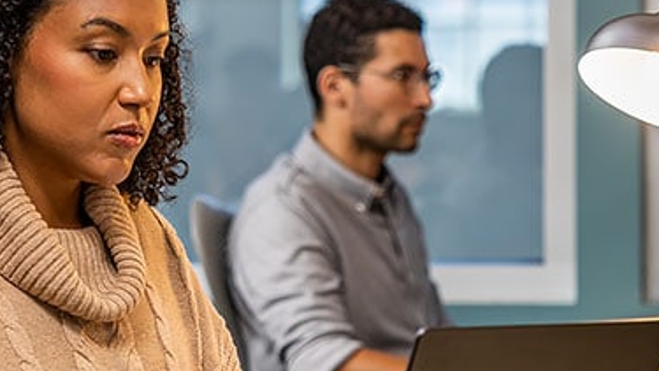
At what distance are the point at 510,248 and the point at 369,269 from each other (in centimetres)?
78

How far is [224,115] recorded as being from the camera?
4.18 metres

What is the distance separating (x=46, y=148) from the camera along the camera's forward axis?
1.75m

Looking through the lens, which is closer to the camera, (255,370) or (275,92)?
(255,370)

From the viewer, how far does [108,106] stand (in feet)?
5.58

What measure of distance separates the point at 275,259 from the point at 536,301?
0.97m

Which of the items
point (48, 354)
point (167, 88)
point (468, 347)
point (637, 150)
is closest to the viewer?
point (468, 347)

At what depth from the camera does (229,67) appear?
4178 mm

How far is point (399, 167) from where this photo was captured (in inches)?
162

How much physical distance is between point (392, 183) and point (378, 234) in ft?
0.44

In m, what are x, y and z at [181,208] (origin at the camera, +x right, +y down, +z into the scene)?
(-0.34, 0.05, 4.23)

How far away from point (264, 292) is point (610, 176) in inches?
40.0

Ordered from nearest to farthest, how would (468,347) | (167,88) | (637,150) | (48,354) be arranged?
(468,347) → (48,354) → (167,88) → (637,150)

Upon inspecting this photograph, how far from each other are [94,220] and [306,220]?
1.46m

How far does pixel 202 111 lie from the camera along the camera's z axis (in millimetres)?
4169

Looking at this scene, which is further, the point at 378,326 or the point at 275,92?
the point at 275,92

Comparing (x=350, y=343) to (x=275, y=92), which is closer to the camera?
(x=350, y=343)

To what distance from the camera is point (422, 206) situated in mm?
4111

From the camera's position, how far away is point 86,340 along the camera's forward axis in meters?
1.70

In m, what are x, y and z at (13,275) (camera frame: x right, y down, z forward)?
(-0.29, 0.08, 1.67)

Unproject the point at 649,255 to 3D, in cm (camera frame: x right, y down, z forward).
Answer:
(69, 15, 395)

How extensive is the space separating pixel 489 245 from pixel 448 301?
6.6 inches

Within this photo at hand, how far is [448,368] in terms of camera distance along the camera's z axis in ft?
3.94
